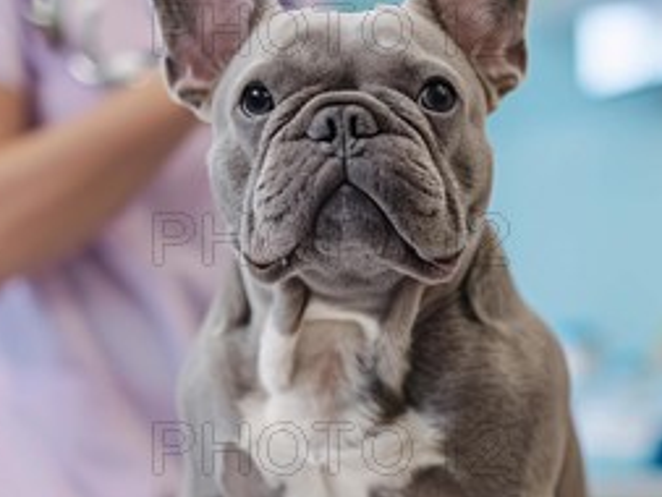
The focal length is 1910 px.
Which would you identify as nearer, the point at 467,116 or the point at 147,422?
the point at 467,116

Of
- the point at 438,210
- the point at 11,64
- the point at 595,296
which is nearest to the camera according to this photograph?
the point at 438,210

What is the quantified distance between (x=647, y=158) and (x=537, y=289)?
0.82 feet

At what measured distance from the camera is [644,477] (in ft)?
7.54

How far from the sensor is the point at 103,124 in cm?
129

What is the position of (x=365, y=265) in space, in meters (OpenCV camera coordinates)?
(0.01, 0.01, 0.84)

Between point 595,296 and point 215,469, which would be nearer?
point 215,469

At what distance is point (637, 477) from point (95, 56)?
111 centimetres

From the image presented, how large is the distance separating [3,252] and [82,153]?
3.9 inches

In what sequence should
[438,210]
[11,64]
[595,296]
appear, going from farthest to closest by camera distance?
[595,296]
[11,64]
[438,210]

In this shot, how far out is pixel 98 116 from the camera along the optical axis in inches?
51.2

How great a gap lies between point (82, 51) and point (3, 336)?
23 cm

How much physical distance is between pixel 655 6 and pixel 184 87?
1758 mm

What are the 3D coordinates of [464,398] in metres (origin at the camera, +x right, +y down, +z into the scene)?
(0.06, 0.07, 0.89)

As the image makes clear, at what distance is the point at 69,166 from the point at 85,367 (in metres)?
0.20

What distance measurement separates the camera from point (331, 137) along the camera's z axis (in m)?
0.82

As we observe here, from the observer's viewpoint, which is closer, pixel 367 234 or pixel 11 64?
pixel 367 234

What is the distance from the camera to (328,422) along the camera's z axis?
886mm

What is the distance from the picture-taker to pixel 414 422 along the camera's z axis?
0.88 metres

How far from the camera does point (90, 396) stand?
1.43 meters

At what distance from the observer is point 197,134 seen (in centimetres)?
143

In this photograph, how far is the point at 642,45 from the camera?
2.64 meters

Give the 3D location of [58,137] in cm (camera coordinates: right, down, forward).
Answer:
(-18, -8, 130)
